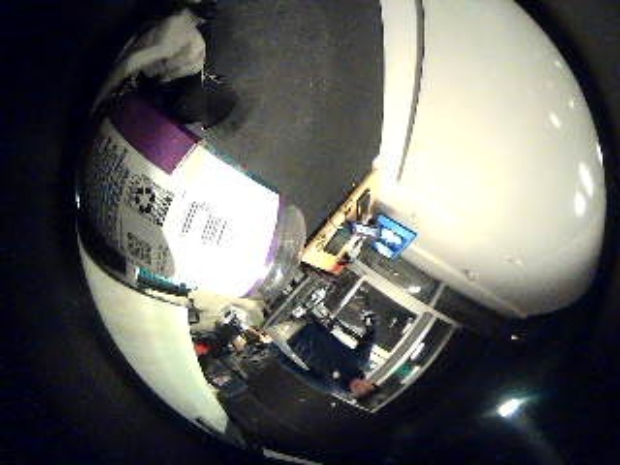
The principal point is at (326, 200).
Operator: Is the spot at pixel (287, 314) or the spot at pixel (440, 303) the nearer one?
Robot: spot at pixel (287, 314)
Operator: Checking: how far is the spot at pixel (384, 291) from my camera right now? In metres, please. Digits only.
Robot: 1.70
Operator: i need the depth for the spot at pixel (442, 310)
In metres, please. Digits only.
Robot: 1.62
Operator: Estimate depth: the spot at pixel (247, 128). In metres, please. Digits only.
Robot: 0.26
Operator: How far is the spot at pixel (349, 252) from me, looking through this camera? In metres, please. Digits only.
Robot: 1.50
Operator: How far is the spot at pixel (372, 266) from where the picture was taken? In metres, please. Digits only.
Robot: 2.06
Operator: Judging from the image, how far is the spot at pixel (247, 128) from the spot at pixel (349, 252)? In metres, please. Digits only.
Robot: 1.48
